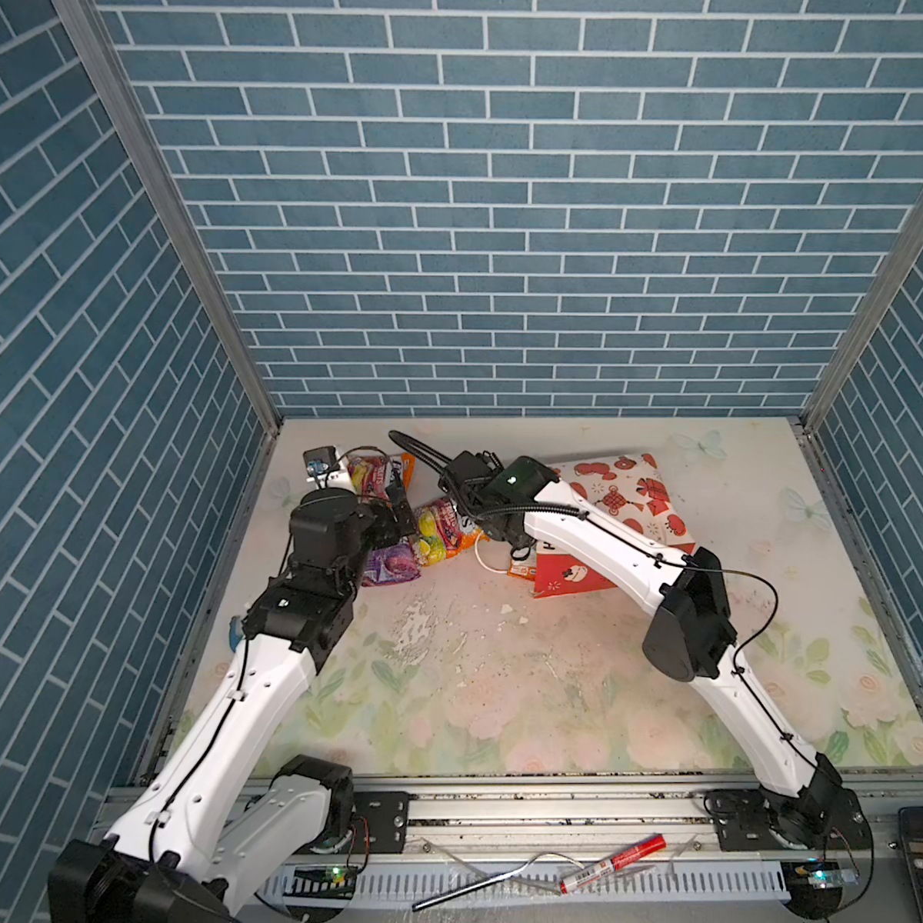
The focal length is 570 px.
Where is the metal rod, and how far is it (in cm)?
(511, 874), 70.6 cm
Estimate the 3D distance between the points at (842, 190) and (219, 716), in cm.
109.5
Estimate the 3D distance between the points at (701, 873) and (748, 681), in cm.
28.8
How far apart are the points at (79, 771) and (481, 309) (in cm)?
91.7
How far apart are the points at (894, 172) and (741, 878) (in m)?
1.04
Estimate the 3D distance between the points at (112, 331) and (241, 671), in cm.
58.4
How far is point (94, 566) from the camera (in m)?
0.76
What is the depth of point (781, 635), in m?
0.93
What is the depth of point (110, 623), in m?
0.78
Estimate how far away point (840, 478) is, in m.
1.19
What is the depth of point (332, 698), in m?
0.87
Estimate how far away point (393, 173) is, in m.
0.89
